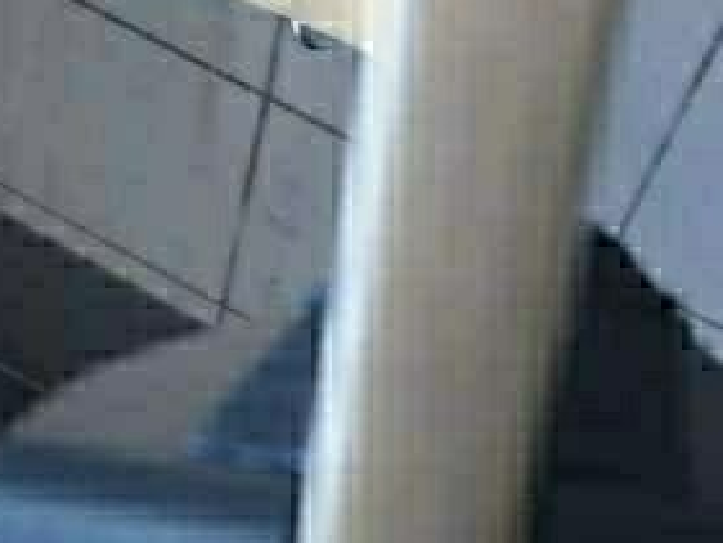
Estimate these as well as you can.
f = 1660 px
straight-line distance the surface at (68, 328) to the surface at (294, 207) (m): 0.3
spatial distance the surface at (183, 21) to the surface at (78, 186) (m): 0.2
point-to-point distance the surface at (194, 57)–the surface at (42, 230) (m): 0.3
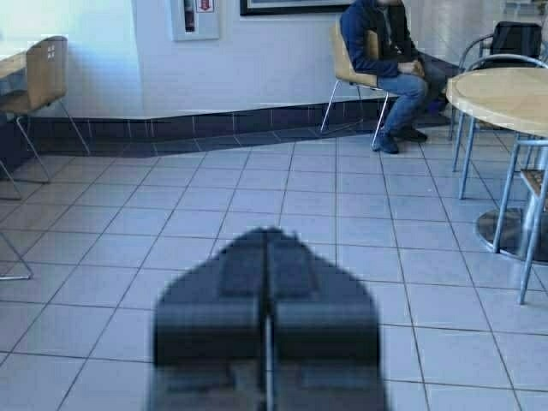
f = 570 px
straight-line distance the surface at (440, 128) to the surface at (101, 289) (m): 2.4
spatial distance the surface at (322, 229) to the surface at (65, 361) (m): 1.2
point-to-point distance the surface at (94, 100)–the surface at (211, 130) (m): 0.7
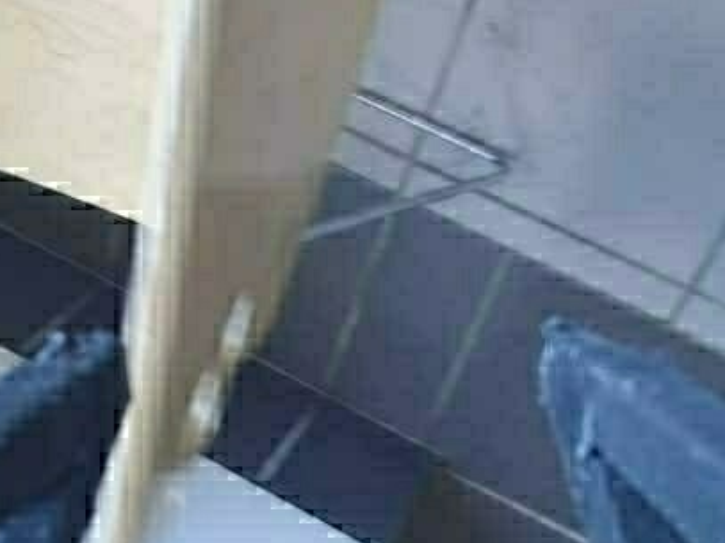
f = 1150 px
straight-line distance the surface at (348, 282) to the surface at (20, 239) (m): 0.4
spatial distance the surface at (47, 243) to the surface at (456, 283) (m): 0.4
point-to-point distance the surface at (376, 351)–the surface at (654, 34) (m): 0.4
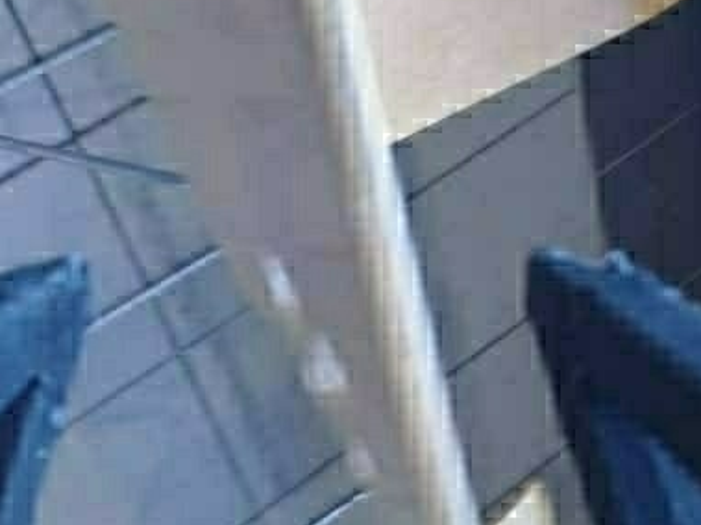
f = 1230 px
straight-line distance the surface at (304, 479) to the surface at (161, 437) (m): 0.2
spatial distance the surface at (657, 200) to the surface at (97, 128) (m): 0.7
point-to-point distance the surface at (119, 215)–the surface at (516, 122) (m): 0.4
